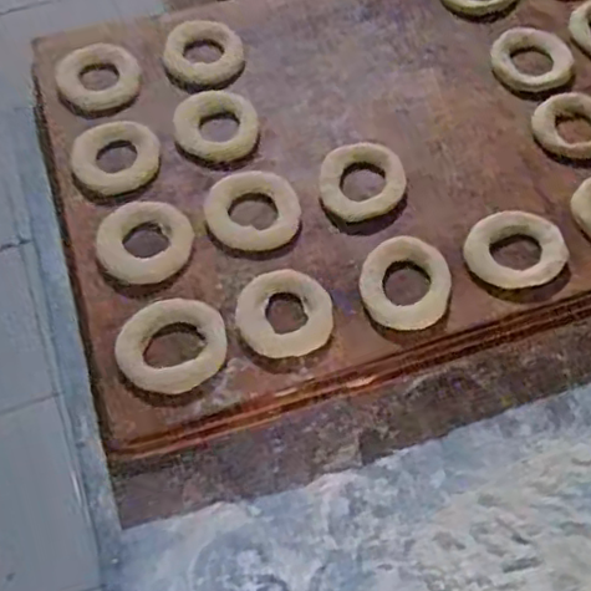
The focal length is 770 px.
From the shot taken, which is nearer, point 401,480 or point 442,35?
point 401,480

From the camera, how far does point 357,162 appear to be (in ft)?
2.18

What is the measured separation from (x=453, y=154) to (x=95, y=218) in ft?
1.05

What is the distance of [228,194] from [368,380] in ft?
0.64

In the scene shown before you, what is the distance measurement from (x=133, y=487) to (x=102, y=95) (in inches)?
13.94

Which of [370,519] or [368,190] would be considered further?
[368,190]

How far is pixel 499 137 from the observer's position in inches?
27.26

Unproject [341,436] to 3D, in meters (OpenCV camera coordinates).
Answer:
(0.038, 0.112, 0.615)

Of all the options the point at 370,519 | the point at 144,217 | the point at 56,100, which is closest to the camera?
the point at 370,519

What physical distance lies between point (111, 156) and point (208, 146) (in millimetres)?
84

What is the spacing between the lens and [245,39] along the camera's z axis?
2.475 ft

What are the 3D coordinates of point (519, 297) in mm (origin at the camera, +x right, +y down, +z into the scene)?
(179, 2, 601)

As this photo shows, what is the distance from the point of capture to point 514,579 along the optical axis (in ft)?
1.81

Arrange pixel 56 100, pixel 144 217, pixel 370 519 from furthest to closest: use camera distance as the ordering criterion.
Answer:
pixel 56 100 → pixel 144 217 → pixel 370 519

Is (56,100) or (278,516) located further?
(56,100)

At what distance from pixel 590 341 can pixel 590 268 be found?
0.241 ft

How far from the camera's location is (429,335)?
0.60 m

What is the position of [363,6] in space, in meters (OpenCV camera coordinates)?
(0.070, -0.291, 0.764)

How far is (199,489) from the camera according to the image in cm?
59.7

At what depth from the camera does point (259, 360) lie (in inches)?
23.12

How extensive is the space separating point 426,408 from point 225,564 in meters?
0.20

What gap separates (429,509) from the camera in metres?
0.58

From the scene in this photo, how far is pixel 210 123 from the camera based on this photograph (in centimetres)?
70.3
